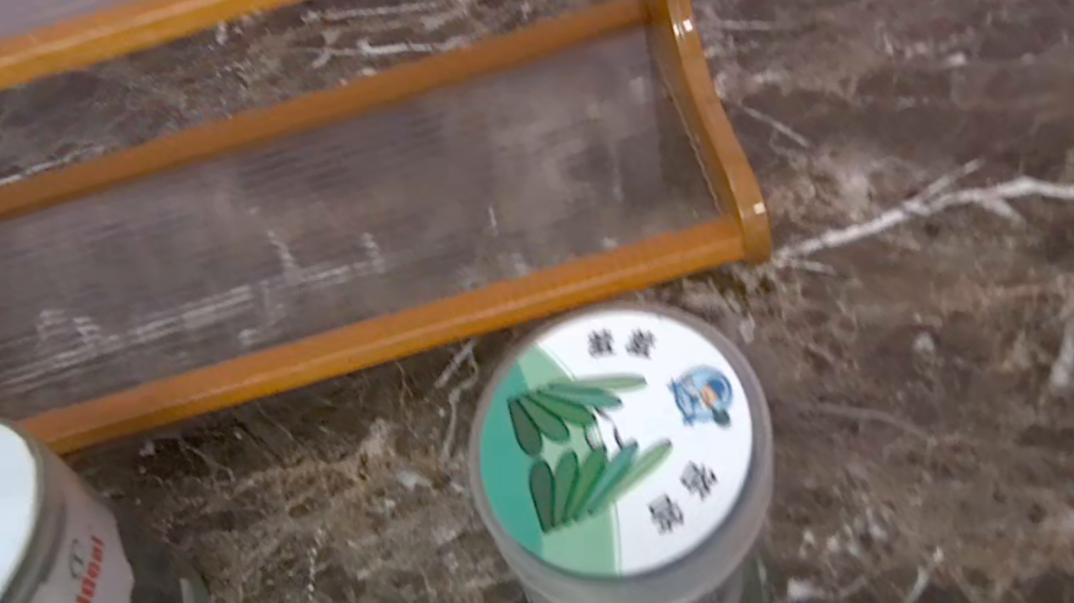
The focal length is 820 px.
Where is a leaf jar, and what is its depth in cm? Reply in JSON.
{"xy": [618, 456], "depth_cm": 22.7}
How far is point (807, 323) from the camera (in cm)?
34.1
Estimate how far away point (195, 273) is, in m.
0.427
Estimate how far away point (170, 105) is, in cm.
55.2
